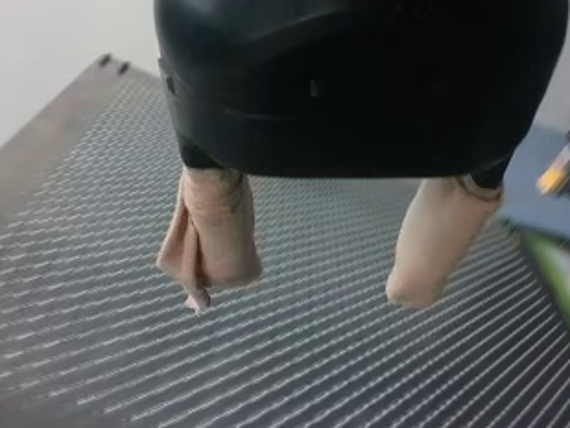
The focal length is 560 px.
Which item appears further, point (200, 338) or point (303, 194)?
point (303, 194)

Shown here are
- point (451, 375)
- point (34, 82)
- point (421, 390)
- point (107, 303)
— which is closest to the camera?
point (107, 303)

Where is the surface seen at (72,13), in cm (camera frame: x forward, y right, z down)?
(126.8, -46.8, -44.2)

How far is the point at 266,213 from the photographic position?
733 mm

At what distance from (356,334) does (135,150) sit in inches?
14.38

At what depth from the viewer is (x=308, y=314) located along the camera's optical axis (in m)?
0.592

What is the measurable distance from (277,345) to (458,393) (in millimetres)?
209

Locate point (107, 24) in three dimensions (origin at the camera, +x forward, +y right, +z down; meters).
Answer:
(1.276, -0.394, -0.421)

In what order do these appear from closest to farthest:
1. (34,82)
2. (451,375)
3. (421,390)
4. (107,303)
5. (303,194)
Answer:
1. (107,303)
2. (421,390)
3. (451,375)
4. (303,194)
5. (34,82)

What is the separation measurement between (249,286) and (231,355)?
0.104 m

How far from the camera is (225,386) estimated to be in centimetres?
46.8

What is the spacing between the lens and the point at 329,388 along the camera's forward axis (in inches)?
20.26

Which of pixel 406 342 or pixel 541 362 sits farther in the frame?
pixel 541 362

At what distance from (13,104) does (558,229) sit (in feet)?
4.117

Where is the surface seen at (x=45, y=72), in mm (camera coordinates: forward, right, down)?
(1339, -560, -329)

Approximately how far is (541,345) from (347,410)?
37.9 centimetres

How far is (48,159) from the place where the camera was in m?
0.629

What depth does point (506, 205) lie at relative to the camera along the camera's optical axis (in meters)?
1.089

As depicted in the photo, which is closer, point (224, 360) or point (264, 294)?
point (224, 360)

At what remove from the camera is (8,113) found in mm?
1391

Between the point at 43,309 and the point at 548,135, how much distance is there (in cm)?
151.2

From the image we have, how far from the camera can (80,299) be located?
1.578 feet

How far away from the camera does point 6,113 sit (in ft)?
4.564
